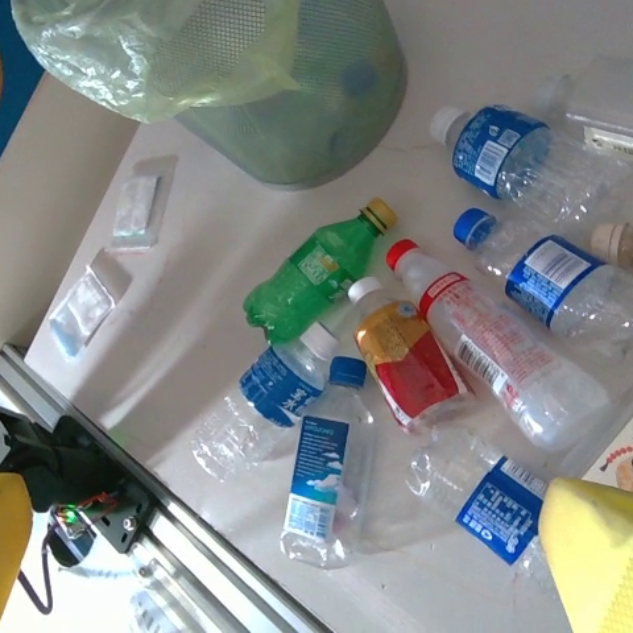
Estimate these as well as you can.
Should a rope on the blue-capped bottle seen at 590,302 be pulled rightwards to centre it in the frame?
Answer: no
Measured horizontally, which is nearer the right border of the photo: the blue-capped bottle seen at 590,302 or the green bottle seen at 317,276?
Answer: the blue-capped bottle
